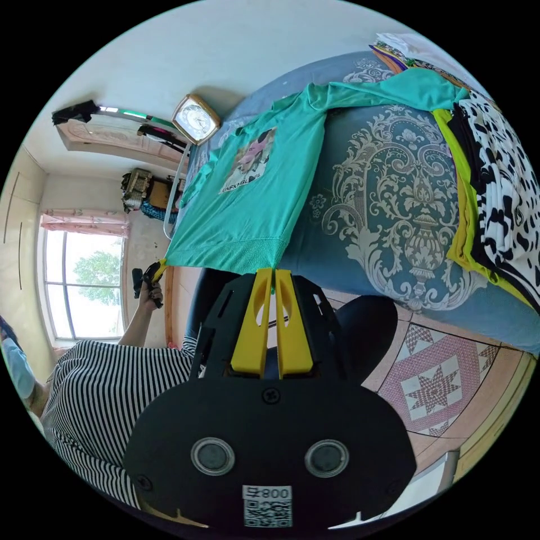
**Question:** Which is farther from the spot the photo was taken from, the surface at x=184, y=297 or the surface at x=333, y=168?
**Answer:** The surface at x=184, y=297

**Question:** What's the distance to the surface at x=336, y=403 from the camera position? In centimeters, please. A rough figure will do.
**Answer:** 4 centimetres

**Question:** Report the depth value at the surface at x=397, y=233. In centimeters, please. A rough figure will do.
**Answer:** 29 centimetres

**Question:** What distance is the surface at x=387, y=372 from the camera at? In centimeters, please. A rough figure will do.
**Answer:** 81 centimetres

**Question:** Give me the depth of the surface at x=304, y=252. In centimeters, please. A rough figure will do.
**Answer:** 48 centimetres

**Question:** the depth at the surface at x=411, y=270? In centimeters, please. A rough figure will do.
**Answer:** 27 centimetres

**Question:** Taking depth into account, what's the distance between the surface at x=397, y=233 and the surface at x=333, y=168? In centimeters, please. A rough figure will do.
**Answer:** 28 centimetres

